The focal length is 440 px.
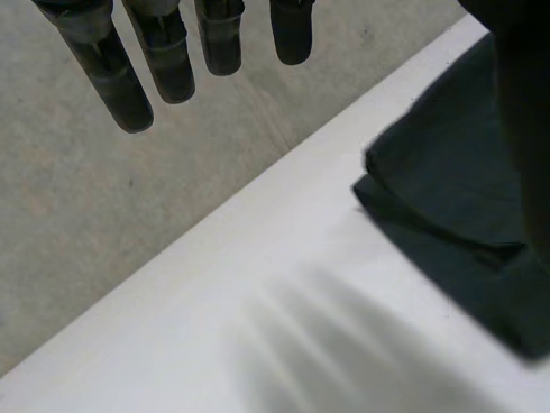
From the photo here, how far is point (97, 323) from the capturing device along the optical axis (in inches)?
21.32

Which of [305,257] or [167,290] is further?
[167,290]

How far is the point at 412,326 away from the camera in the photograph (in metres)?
0.237

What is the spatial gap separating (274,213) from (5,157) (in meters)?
0.335

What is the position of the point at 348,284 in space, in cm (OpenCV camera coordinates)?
(5.2, 5.5, 30.5)

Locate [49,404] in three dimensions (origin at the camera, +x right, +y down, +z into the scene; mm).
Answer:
(-217, 192, 430)

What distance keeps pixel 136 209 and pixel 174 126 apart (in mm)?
125

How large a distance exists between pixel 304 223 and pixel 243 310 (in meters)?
0.114

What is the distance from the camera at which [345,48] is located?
684 millimetres

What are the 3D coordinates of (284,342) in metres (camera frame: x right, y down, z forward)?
(0.007, 0.091, 0.291)

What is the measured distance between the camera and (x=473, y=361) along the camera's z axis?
19.5cm

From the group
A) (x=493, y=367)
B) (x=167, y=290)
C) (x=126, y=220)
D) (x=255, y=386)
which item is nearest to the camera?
(x=493, y=367)

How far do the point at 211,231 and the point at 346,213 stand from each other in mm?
233

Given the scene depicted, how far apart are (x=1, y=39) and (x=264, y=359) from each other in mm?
488

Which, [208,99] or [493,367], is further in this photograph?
[208,99]

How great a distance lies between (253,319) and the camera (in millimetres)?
339

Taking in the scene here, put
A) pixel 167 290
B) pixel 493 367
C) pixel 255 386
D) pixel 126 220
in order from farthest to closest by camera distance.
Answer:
1. pixel 126 220
2. pixel 167 290
3. pixel 255 386
4. pixel 493 367

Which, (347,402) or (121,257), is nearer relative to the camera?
(347,402)

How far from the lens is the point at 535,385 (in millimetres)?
168

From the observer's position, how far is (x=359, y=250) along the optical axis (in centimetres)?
33.3

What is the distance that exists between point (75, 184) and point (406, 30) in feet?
1.810

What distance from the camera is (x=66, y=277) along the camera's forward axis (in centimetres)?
60.0

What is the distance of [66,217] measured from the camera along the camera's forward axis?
58.8 centimetres
